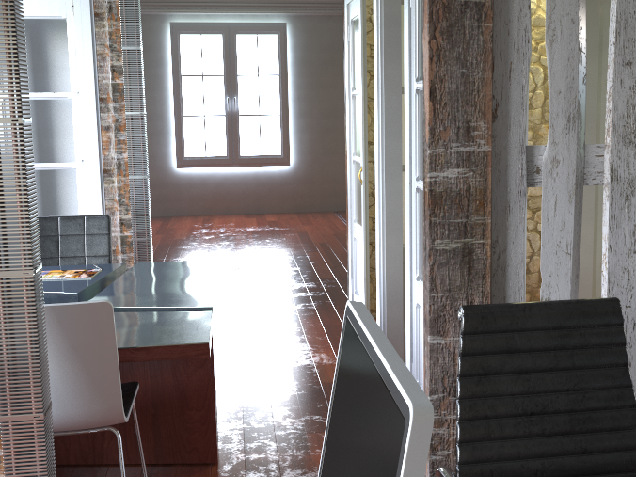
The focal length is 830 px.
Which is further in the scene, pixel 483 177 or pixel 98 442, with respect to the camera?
pixel 98 442

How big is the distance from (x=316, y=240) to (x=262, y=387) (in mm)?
5023

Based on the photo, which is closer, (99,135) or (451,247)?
(451,247)

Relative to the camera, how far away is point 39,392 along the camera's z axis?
2295mm

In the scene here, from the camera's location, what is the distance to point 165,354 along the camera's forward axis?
122 inches

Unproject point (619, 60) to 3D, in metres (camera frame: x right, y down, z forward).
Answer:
(0.85, -0.50, 2.30)

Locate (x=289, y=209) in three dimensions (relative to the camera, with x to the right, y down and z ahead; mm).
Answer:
(-409, -422, 12088)

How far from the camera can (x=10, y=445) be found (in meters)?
2.31

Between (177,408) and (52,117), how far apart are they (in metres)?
2.76

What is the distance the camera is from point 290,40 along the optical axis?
1172 cm

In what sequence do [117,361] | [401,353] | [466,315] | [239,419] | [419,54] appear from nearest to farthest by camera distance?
[466,315] < [117,361] < [419,54] < [239,419] < [401,353]

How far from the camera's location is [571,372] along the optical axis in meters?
2.05

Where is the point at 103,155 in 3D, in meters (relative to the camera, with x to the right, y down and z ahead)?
(-1.33, -0.52, 5.29)

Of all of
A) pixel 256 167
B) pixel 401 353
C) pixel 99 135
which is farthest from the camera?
pixel 256 167

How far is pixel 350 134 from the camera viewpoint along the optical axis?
18.5 ft

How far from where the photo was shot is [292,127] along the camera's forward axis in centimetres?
1191

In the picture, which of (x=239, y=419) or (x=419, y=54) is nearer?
(x=419, y=54)

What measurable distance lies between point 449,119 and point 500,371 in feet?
2.25

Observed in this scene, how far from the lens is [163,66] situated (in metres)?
11.6

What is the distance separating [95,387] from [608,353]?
1.62 metres

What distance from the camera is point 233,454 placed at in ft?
12.2

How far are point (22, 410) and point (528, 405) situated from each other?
4.40 ft

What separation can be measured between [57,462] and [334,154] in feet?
28.7
